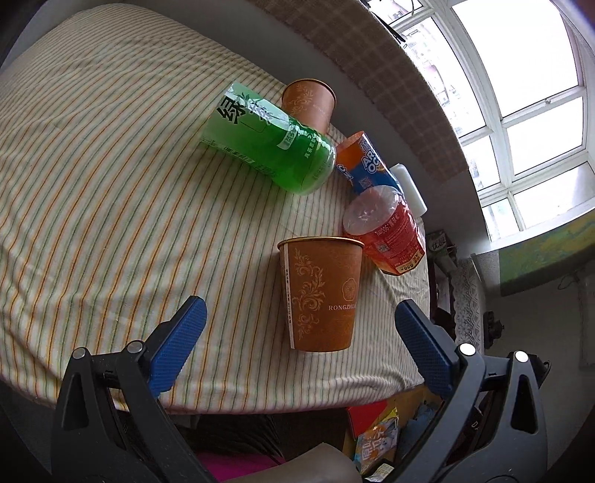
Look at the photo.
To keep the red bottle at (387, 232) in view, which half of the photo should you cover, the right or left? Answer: Left.
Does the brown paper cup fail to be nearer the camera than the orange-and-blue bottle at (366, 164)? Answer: No.
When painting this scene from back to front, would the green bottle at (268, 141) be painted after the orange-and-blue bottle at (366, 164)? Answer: Yes.
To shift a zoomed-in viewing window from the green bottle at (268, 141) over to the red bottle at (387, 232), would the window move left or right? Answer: Right.
